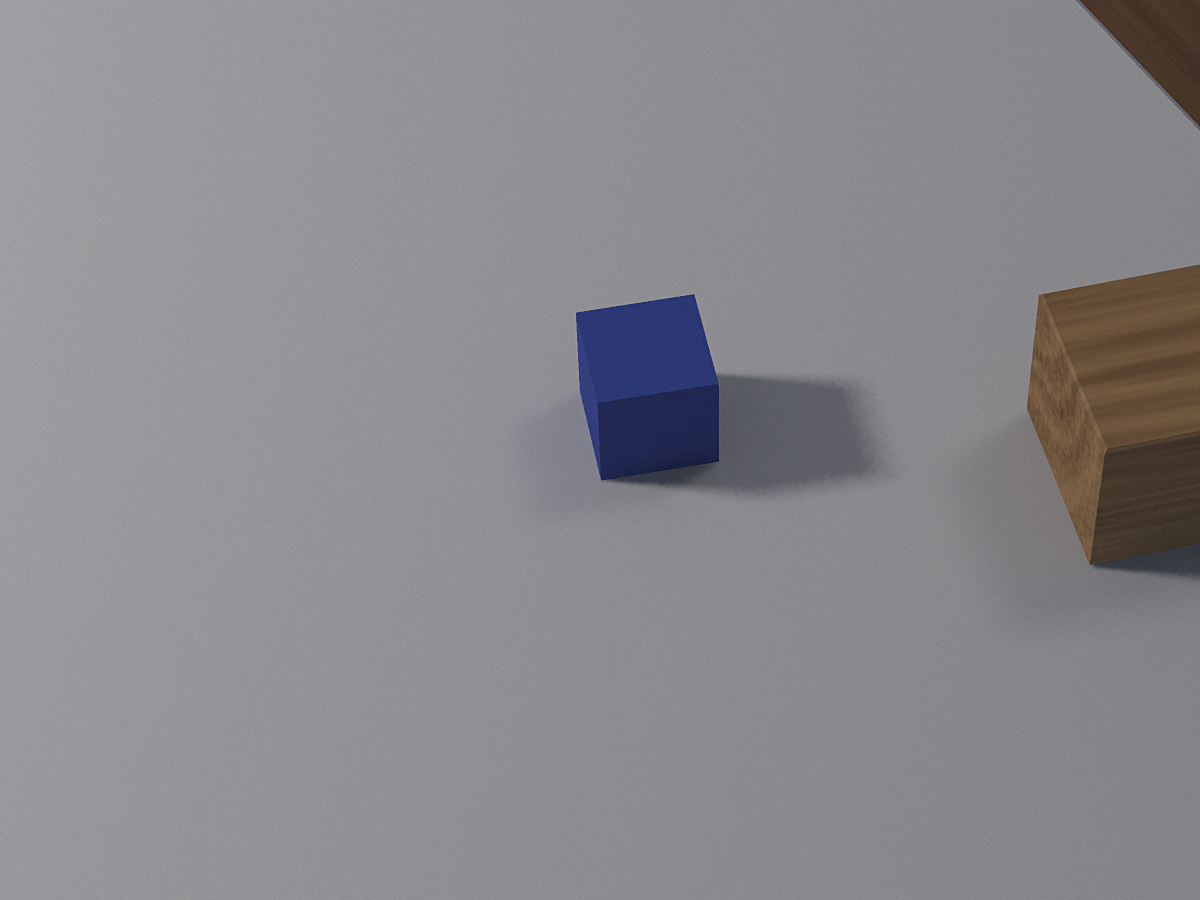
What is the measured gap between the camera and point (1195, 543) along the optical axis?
0.558 m

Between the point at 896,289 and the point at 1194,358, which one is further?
the point at 896,289

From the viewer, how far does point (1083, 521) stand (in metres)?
0.555

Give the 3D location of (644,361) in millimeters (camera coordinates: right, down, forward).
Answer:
(7, -15, 561)

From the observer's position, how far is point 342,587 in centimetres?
55.8

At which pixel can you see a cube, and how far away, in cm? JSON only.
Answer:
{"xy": [648, 387], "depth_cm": 55.7}

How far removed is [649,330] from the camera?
0.565 metres

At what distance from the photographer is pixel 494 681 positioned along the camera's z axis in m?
0.545

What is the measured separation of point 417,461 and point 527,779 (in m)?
0.068

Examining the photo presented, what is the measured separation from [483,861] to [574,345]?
4.20 inches

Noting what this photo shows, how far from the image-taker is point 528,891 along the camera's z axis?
0.520 meters

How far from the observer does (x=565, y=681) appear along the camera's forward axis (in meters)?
0.545

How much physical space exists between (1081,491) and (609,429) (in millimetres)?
78

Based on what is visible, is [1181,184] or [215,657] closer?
[215,657]

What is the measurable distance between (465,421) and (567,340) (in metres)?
0.025

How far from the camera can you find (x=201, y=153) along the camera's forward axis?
0.623 meters

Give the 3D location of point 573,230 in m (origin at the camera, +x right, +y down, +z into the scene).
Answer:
(-0.005, -0.039, 0.608)

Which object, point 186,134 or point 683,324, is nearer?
point 683,324
